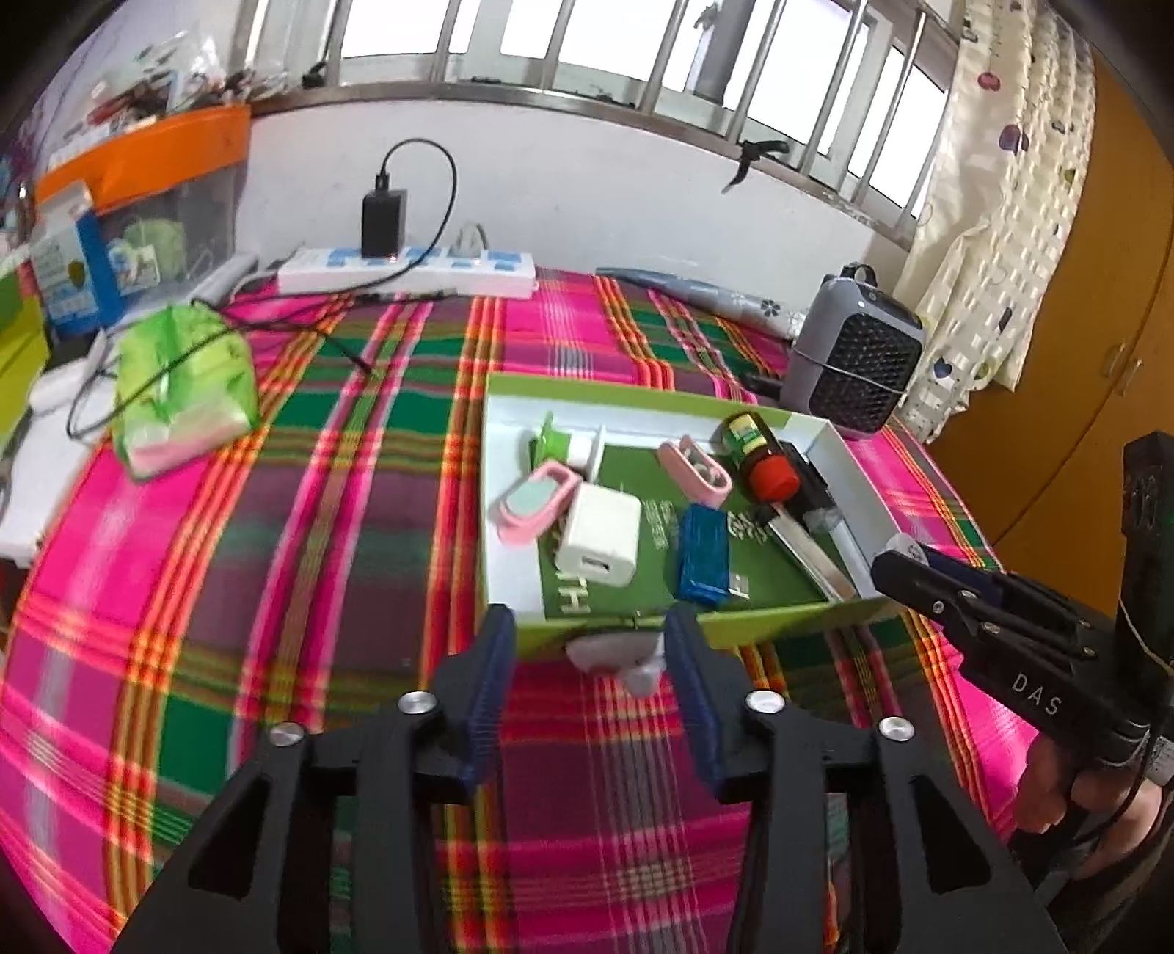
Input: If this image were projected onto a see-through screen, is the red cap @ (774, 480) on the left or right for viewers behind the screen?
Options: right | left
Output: left
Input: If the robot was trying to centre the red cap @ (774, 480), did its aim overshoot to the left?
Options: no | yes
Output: yes
